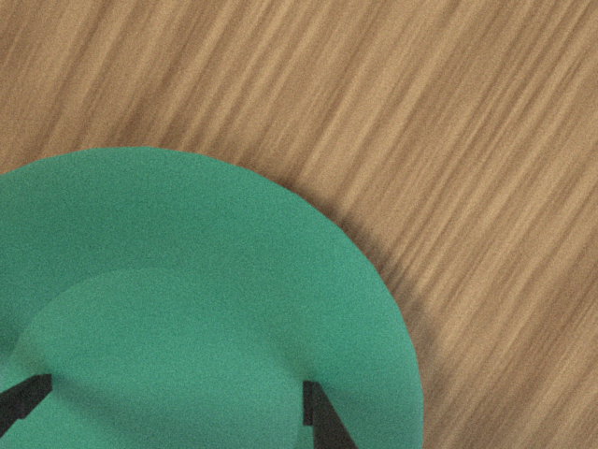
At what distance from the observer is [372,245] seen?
0.159m

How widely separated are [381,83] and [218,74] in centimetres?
4.6

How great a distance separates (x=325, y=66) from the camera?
15.1 cm

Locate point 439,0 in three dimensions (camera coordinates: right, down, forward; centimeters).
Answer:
(3.9, -6.2, 14.9)

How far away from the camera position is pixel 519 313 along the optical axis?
0.165 meters

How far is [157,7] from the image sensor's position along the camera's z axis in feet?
0.481

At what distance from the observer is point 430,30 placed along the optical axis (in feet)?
0.493

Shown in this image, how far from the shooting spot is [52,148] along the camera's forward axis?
0.151 metres

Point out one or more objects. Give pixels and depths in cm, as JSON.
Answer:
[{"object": "plate", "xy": [191, 310], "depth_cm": 15.6}]

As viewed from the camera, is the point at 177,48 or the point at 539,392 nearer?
the point at 177,48

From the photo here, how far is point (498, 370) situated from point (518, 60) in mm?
93

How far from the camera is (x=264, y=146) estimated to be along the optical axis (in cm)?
15.4

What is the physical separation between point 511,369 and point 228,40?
0.427ft

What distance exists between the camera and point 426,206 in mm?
158

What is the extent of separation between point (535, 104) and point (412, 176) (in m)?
0.041

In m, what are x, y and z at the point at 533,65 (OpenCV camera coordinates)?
(0.067, -0.045, 0.153)

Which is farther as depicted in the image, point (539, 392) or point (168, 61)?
point (539, 392)
